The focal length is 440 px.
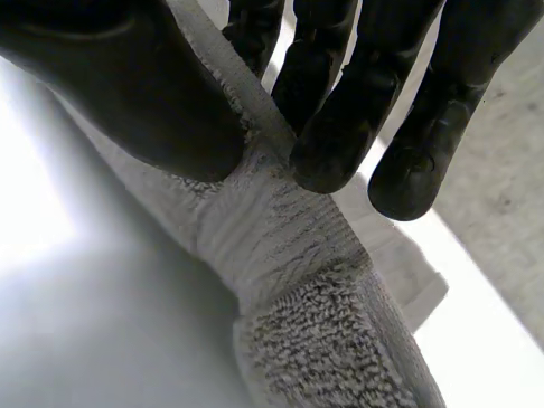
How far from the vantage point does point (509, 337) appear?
501mm

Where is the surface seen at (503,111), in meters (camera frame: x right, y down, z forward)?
(0.287, -0.115, 0.554)

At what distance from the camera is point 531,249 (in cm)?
54.2

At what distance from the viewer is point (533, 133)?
536 mm

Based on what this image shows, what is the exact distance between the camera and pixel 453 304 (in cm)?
45.7

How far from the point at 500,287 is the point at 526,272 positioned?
0.119 ft

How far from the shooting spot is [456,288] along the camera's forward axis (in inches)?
19.18

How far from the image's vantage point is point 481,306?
50.2cm

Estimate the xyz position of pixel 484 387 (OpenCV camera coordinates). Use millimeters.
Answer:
(189, 164, 387)

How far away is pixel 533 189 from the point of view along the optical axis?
0.538 m

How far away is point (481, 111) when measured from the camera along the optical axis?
0.569 meters

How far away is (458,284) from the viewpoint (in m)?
0.496

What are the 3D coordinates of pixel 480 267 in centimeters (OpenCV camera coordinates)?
(27.2, 8.3, 57.4)

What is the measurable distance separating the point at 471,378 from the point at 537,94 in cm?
35.0
